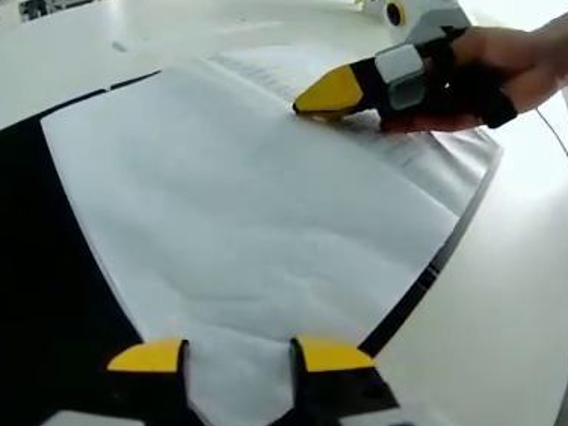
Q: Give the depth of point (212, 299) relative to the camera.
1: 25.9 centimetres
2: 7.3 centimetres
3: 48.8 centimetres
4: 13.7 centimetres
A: 4
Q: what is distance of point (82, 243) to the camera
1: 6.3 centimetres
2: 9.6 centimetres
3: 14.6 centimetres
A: 3
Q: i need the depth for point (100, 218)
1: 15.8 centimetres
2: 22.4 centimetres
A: 1
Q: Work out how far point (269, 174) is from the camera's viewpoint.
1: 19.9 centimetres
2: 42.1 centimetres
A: 1
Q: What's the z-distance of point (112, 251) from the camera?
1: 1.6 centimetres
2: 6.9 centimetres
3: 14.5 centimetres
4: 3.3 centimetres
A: 3
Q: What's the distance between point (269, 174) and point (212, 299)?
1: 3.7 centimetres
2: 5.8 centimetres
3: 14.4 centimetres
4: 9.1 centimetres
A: 4
